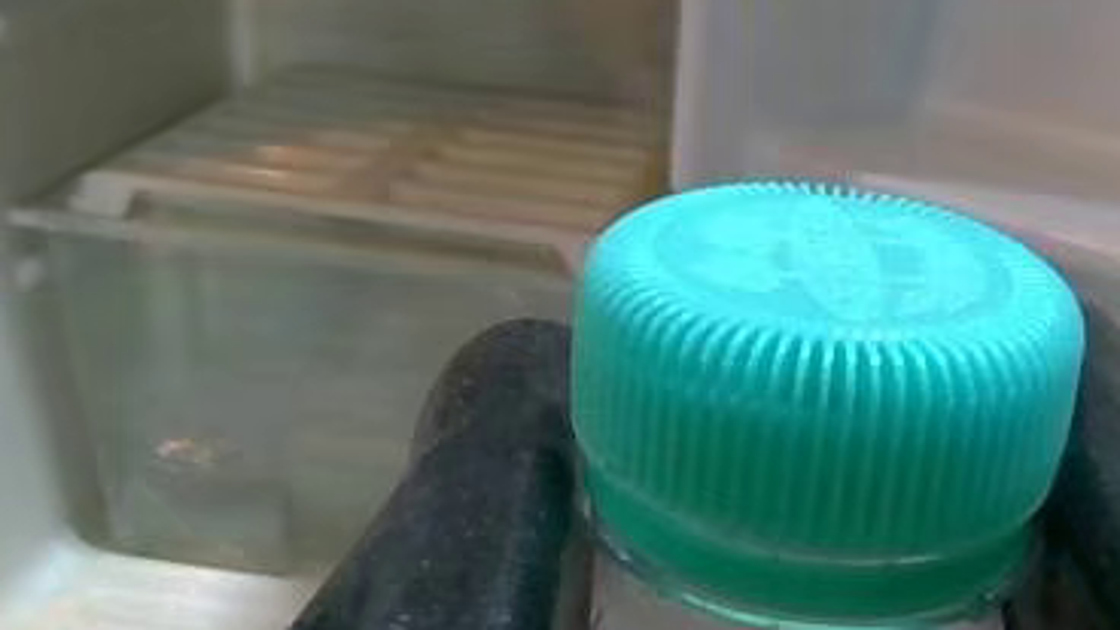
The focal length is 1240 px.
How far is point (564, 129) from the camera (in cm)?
78.6
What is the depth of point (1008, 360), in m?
0.066
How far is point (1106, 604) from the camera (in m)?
0.064
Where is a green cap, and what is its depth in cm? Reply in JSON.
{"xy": [826, 378], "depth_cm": 6.3}
